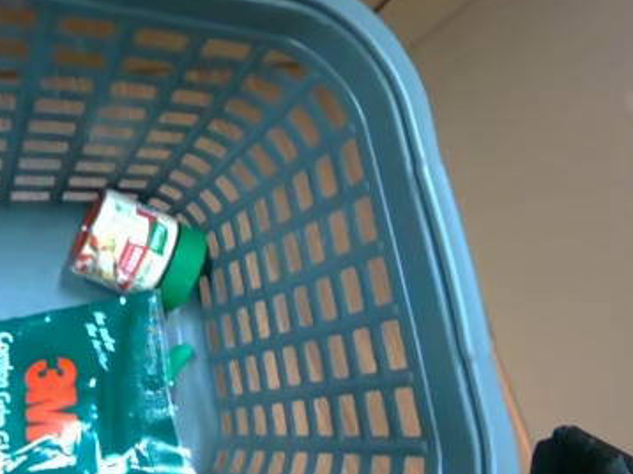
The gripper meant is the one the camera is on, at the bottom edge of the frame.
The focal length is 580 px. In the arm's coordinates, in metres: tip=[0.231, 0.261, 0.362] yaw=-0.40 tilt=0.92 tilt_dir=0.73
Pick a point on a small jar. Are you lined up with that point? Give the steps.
Small jar: at (135, 252)
Spot straight below the gripper: (26, 453)
Error right in the image ≈ 0.050 m
Error up in the image ≈ 0.131 m
Image right, in the arm's axes = (cos(yaw), sin(yaw)) = (cos(-0.40), sin(-0.40)) = (0.921, -0.389)
Image up, in the arm's axes = (-sin(yaw), cos(yaw)) = (0.389, 0.921)
Move = error right × image right + error up × image up = 0.050 × (0.921, -0.389) + 0.131 × (0.389, 0.921) = (0.097, 0.101) m
Goal = tip + move = (0.231, 0.261) + (0.097, 0.101) = (0.328, 0.362) m
Length of the move = √(0.097² + 0.101²) = 0.140 m
Lined up (within 0.02 m)? 0.140 ≥ 0.02, so no
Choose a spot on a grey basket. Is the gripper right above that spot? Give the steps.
Grey basket: at (448, 289)
Spot straight below the gripper: (26, 453)
Error right in the image ≈ 0.158 m
Error up in the image ≈ 0.078 m
Image right, in the arm's axes = (cos(yaw), sin(yaw)) = (cos(-0.40), sin(-0.40)) = (0.921, -0.389)
Image up, in the arm's axes = (-sin(yaw), cos(yaw)) = (0.389, 0.921)
Move = error right × image right + error up × image up = 0.158 × (0.921, -0.389) + 0.078 × (0.389, 0.921) = (0.176, 0.010) m
Goal = tip + move = (0.231, 0.261) + (0.176, 0.010) = (0.407, 0.271) m
Length of the move = √(0.176² + 0.010²) = 0.176 m
Lined up (within 0.02 m)? 0.176 ≥ 0.02, so no
